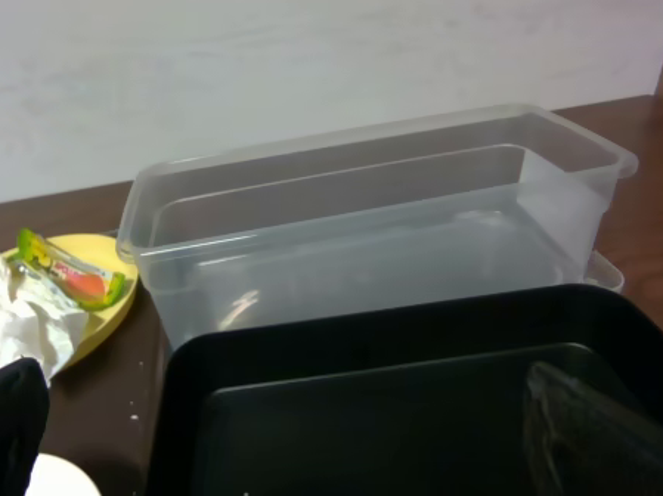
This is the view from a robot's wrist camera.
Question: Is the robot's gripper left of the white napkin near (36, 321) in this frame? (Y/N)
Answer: N.

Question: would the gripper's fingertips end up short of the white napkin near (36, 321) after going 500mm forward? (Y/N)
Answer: N.

